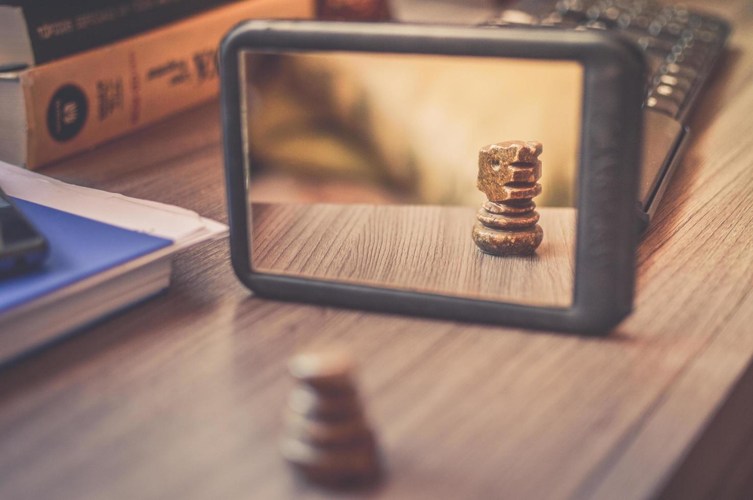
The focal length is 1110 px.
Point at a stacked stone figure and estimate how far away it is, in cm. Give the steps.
Position in the image: (327, 422)
Opposite edges: (312, 353), (343, 485)
Size in pixels = √((343 − 312)² + (485 − 353)²) = 136 px
Real size ≈ 3.3 cm
Depth = focal length × real size ÷ size in pixels = 1110 × 3.3 ÷ 136 = 26.9 cm
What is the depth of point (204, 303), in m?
0.342
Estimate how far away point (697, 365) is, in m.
0.307
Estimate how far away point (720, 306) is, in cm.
33.4
